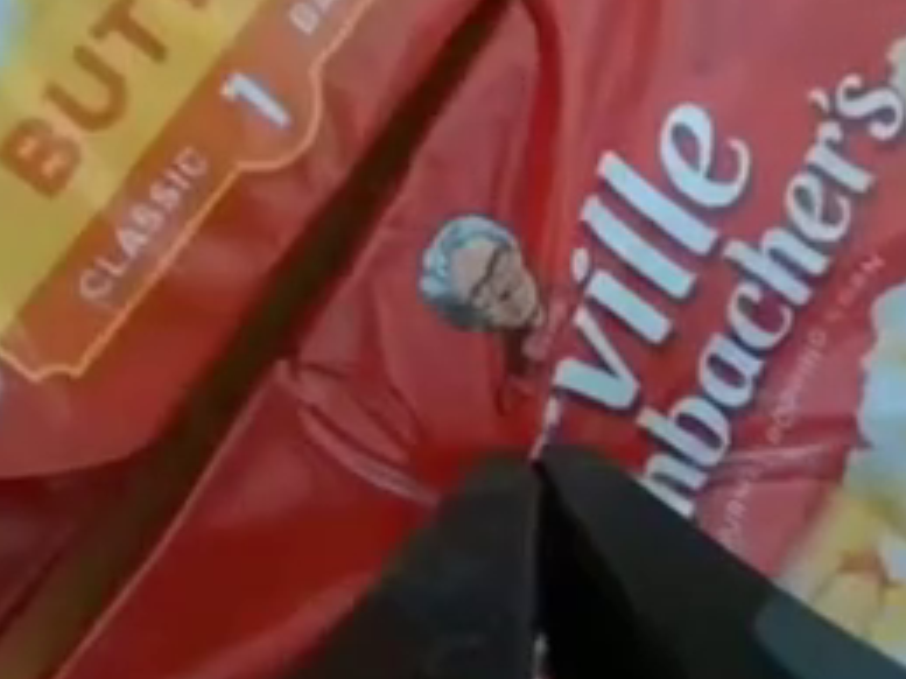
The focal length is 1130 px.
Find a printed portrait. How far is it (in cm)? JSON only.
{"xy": [484, 320], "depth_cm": 10.8}
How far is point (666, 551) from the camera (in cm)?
8.0
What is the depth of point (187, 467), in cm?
10.7
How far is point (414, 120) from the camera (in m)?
0.108
